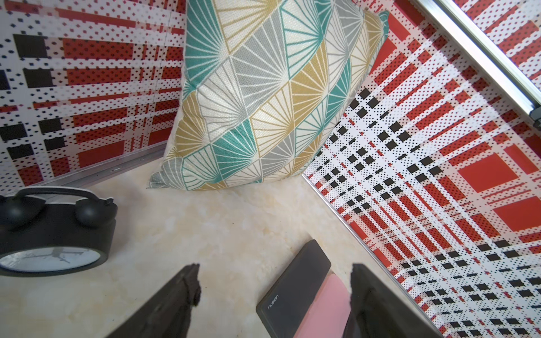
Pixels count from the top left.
how far apart the spot at pixel column 323, row 167 and the spot at pixel column 255, row 101
I need it in centimeters. Return JSON.
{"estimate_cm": 41.5}
how far apart the spot at pixel column 475, row 293 and the spot at pixel column 248, row 62
I need it in centimeters. Return JSON.
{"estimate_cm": 80.5}
how far apart the spot at pixel column 46, row 303 and the spot at pixel column 316, row 39
I need it in centimeters. Return JSON.
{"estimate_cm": 42.1}
Guess how far the spot at pixel column 255, row 101 is from the lens. I need it in centimeters. Return JSON.
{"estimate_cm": 26.0}
What's the distance to the spot at pixel column 475, row 293 from the camera position in centimeters? Return JSON.
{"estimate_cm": 53.1}
